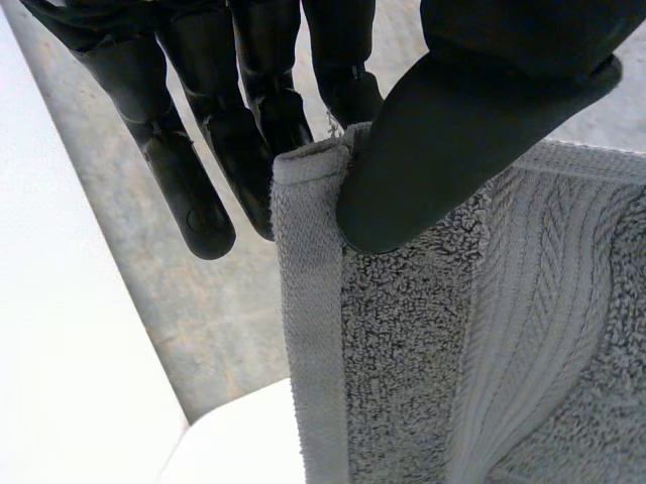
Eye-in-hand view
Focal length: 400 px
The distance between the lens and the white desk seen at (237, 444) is 20 inches.
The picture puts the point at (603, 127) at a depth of 26 inches.
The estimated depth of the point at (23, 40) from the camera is 24 inches.
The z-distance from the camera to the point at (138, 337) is 24 inches.
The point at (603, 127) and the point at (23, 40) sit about 37 inches from each other.
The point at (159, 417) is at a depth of 22 inches.
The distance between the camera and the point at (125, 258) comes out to 25 inches.
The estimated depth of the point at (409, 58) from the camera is 26 inches.
